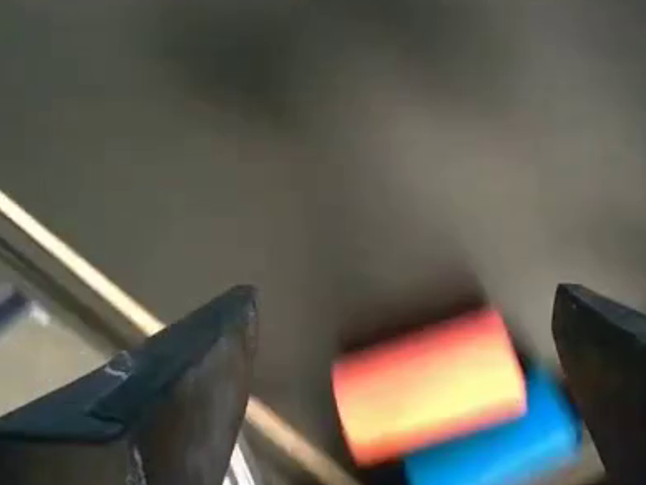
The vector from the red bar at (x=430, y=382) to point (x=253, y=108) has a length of 0.113 m.
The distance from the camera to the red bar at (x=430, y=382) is 0.193 m.
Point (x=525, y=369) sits 0.219 m from the camera.
